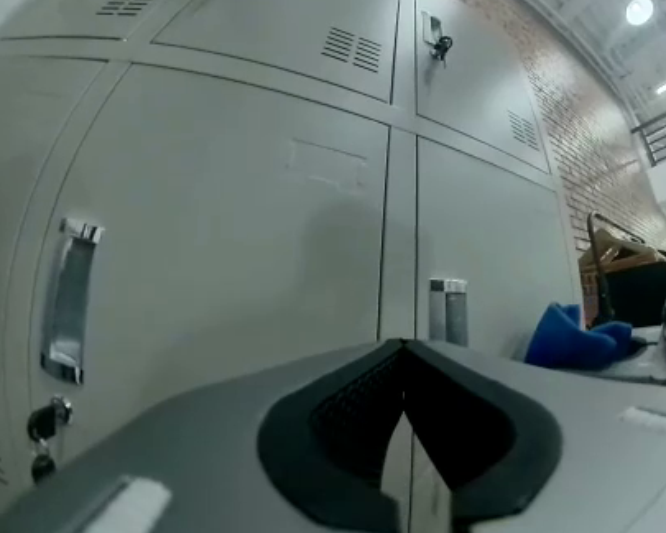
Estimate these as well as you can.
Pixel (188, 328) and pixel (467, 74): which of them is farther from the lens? pixel (467, 74)
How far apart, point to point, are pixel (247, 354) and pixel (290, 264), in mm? 66 millimeters
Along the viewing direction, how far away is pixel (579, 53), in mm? 1981 millimeters
